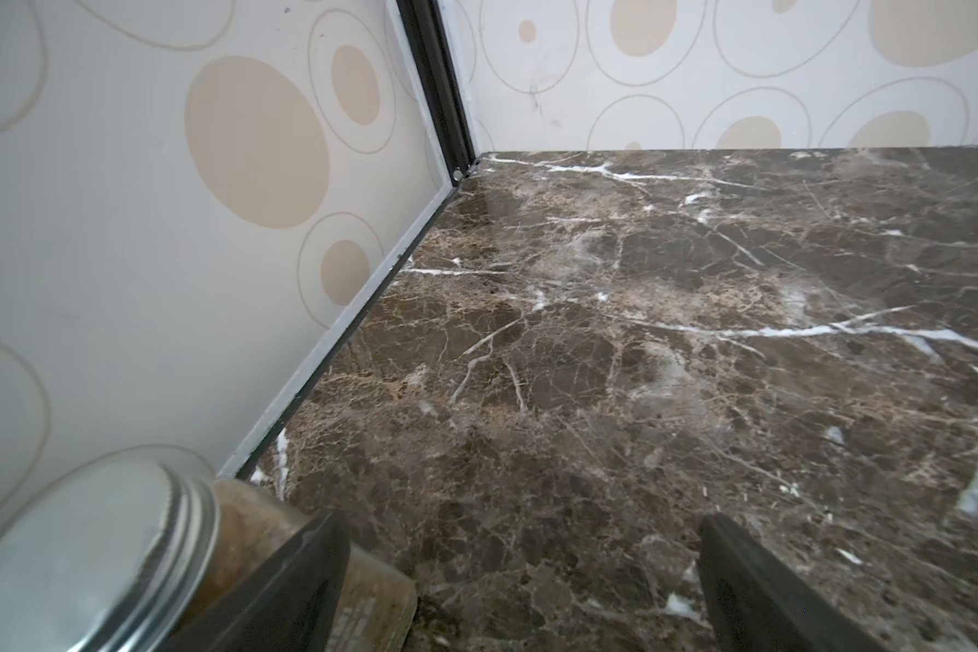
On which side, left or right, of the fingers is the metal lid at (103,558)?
Confirmed: left.
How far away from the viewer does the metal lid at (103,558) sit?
Its depth is about 2.8 inches.
